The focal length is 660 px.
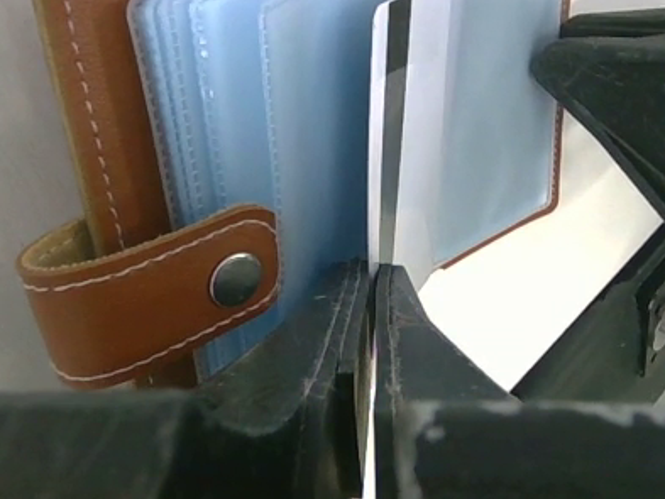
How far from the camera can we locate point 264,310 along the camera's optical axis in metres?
0.119

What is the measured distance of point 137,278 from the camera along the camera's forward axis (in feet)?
0.325

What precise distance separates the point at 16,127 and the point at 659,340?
344mm

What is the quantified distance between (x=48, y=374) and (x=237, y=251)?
5.1 centimetres

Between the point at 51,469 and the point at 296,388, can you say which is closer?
the point at 51,469

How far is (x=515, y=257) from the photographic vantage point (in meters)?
0.233

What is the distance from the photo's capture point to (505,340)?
0.252 meters

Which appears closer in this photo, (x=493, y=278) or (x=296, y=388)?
(x=296, y=388)

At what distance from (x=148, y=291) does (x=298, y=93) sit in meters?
0.044

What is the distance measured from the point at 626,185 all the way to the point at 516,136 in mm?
112

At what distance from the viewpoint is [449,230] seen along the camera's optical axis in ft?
0.593

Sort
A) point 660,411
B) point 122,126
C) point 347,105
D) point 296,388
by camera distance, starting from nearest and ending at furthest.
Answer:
1. point 660,411
2. point 296,388
3. point 122,126
4. point 347,105

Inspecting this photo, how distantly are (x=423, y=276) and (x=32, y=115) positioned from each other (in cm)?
10.3

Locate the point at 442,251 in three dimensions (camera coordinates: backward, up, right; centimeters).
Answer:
(-18.3, 0.0, 3.0)

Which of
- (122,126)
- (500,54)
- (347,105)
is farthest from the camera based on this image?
(500,54)

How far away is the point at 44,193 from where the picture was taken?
118 mm

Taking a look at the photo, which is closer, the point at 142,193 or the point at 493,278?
the point at 142,193

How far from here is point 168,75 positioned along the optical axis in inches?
3.97

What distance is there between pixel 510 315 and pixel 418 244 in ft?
0.322

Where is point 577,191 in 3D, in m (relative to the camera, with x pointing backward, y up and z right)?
(-0.246, 0.022, 0.094)

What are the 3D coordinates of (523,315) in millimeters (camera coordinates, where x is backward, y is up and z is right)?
(-254, -26, 74)

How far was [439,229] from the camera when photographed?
0.574 ft

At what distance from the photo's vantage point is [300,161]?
0.406 ft
